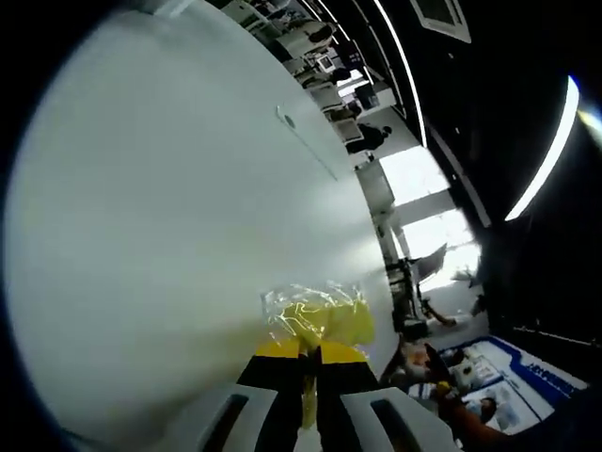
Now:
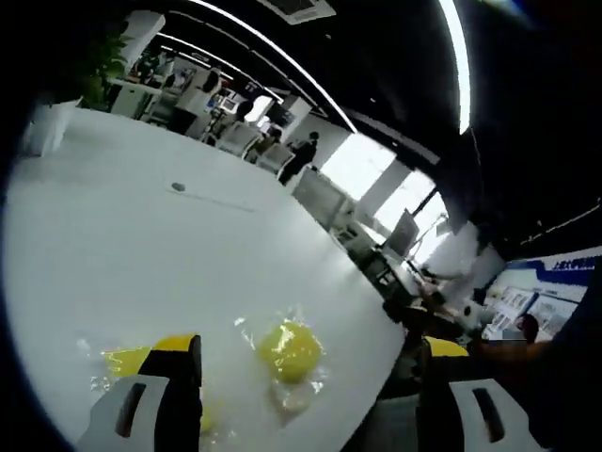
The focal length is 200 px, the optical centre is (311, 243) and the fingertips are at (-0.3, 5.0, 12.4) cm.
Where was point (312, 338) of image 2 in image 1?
[367, 318]
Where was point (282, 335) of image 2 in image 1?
[354, 308]
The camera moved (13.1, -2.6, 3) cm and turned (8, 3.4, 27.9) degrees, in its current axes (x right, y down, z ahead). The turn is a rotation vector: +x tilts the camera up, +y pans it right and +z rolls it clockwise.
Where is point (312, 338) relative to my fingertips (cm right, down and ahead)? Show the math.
Same point in image 1: (367, 318)
Lens distortion: too large to triangulate
Estimated depth ≈ 27.3 cm
Right of the camera ≈ 0.2 cm
Down from the camera ≈ 14.1 cm
From the fingertips = (right, down, depth) − fingertips = (0.2, 14.1, 27.3) − (-0.3, 5.0, 12.4) = (0.5, 9.1, 14.9) cm
Between the fingers? no
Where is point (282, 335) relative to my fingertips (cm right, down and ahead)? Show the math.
Same point in image 1: (354, 308)
Lens distortion: too large to triangulate
Estimated depth ≈ 24.1 cm
Right of the camera ≈ -3.7 cm
Down from the camera ≈ 12.1 cm
From the fingertips = (right, down, depth) − fingertips = (-3.7, 12.1, 24.1) − (-0.3, 5.0, 12.4) = (-3.4, 7.1, 11.7) cm
Between the fingers? no
